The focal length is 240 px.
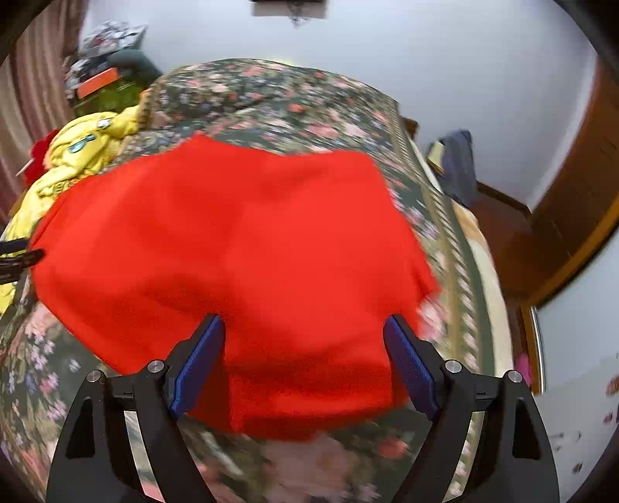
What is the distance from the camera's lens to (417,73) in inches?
36.71

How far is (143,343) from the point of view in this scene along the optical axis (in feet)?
0.341

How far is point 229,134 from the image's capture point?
0.919 feet

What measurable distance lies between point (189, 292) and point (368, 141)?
1.517 ft

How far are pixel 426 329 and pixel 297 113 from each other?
43.5 cm

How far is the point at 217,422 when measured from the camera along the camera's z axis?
0.097 metres

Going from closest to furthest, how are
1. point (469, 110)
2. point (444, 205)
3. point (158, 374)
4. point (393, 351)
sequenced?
point (158, 374)
point (393, 351)
point (444, 205)
point (469, 110)

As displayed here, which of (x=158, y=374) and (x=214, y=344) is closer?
(x=158, y=374)

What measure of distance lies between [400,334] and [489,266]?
0.257 m

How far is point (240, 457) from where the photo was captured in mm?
96

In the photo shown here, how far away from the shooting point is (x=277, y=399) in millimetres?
101

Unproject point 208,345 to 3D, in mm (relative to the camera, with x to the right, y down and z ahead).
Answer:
(-38, 37, 88)

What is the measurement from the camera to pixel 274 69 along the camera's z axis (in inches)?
20.46

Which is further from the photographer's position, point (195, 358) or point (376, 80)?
point (376, 80)

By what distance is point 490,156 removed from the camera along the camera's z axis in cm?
116.6

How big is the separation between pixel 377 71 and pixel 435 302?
54.66 inches

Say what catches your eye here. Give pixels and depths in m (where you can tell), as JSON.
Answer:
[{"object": "bright red fleecy garment", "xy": [232, 248]}, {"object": "flower-patterned bedspread", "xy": [294, 101], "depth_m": 0.431}]

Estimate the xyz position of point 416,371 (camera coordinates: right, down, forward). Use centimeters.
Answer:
(4.1, 4.2, 7.2)
